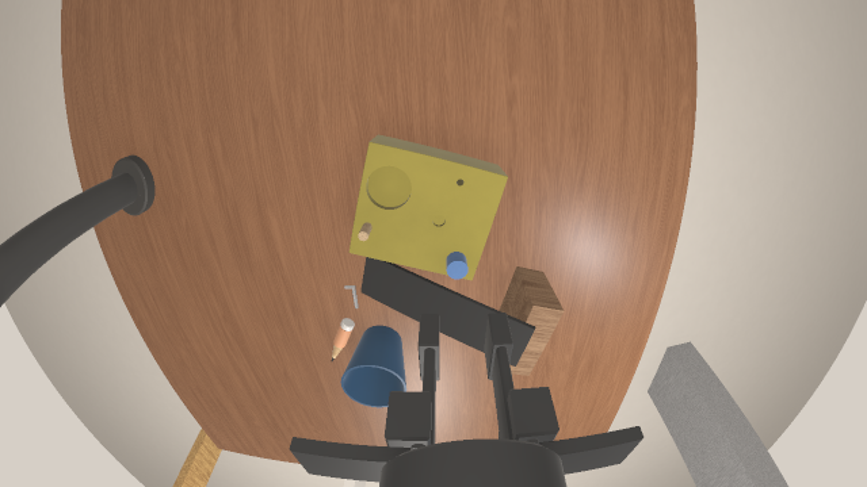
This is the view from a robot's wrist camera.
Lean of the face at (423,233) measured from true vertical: 90 deg
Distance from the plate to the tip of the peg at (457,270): 2.0 cm
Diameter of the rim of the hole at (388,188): 4.5 cm
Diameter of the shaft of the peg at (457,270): 2.2 cm
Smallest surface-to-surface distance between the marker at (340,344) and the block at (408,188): 13.2 cm
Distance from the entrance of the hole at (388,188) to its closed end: 0.8 cm
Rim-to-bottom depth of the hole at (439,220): 0.5 cm
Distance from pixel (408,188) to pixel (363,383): 27.7 cm
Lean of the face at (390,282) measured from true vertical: 65 deg
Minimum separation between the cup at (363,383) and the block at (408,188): 12.4 cm
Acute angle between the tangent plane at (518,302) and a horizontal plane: 90 deg
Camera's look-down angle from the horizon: 65 deg
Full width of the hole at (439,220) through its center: 1.3 cm
